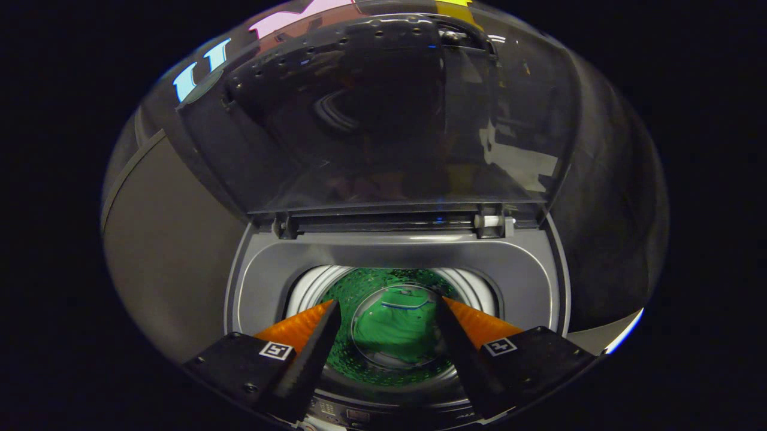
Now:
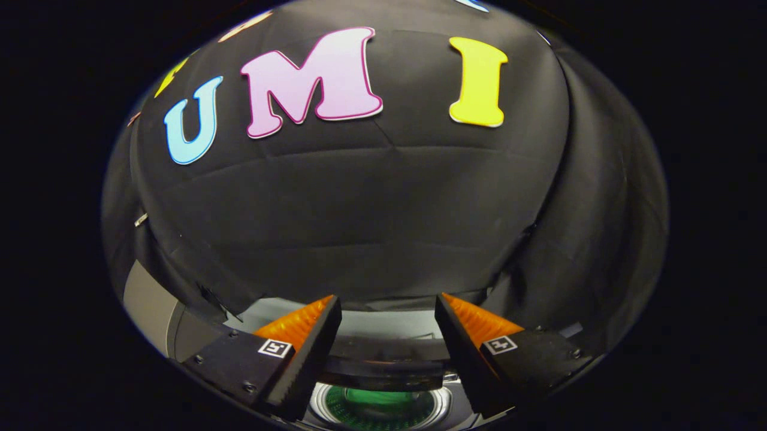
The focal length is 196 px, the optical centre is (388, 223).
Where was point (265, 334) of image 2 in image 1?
on the gripper
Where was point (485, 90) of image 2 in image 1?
out of view
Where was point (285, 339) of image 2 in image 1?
on the gripper
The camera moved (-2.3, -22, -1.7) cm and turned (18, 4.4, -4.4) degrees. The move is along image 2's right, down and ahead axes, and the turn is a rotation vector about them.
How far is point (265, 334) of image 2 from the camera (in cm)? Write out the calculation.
In image 1: it moves with the camera, so can't triangulate
Estimated depth ~ 7.8 cm
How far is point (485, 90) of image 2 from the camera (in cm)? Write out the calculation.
In image 1: out of view, so can't triangulate
Estimated depth ~ 36.8 cm
